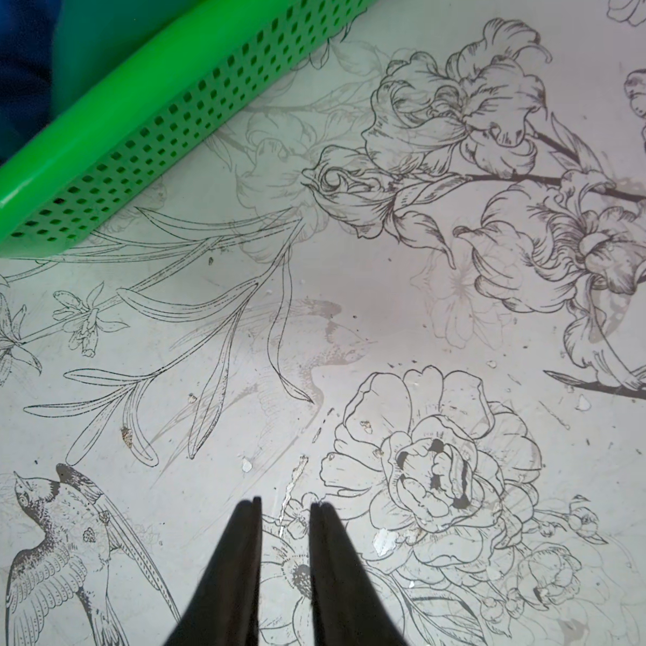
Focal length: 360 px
Q1. One statement says the basket located at <11, 224> is right of the image centre; another says it is left. Which should be accepted, the first or the second?
A1. The second

Q2. After a top-bottom mirror of this image, would the part of the basket located at <11, 224> sit in the right or left half?
A2. Left

